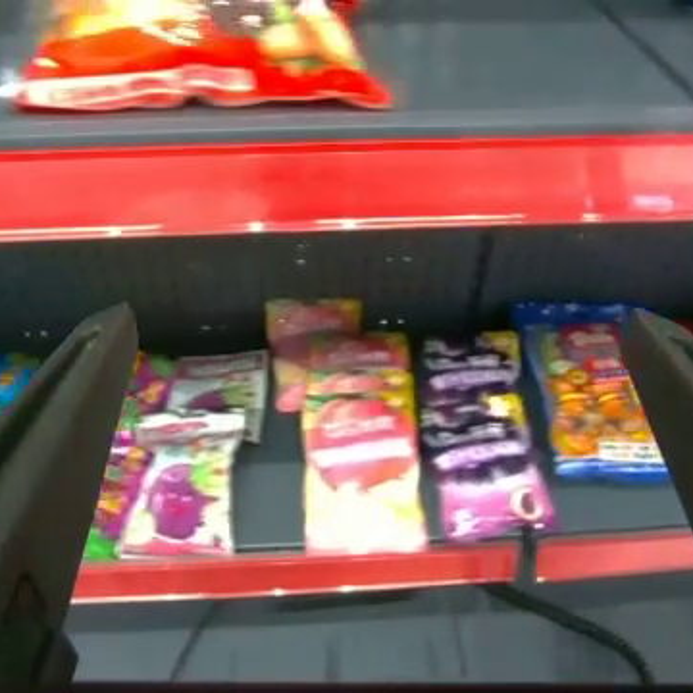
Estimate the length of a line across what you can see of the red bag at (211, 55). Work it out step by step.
Physical size ≈ 15.4 cm
Opposite edges: (35, 55), (359, 55)
Size in the image = 359 − 35 = 324 px
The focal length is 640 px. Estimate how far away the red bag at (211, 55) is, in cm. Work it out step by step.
Depth = focal length × physical size / size in the image = 640 × 15.4 / 324 = 30.4 cm
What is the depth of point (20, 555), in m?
0.076
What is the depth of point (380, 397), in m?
0.659
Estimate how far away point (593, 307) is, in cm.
75.7
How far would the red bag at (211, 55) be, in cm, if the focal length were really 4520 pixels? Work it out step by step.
Depth = focal length × physical size / size in the image = 4520 × 15.4 / 324 = 214.8 cm
